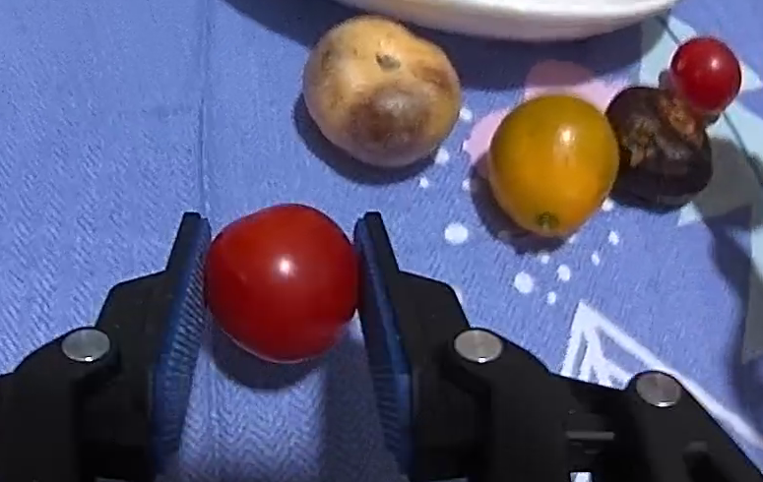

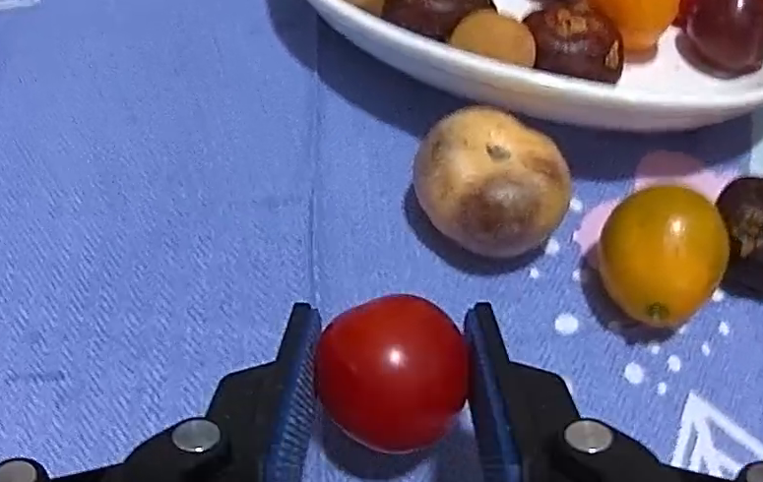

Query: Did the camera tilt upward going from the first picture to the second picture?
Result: yes
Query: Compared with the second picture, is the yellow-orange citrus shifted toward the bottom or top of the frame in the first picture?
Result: top
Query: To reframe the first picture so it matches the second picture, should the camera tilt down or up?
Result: up
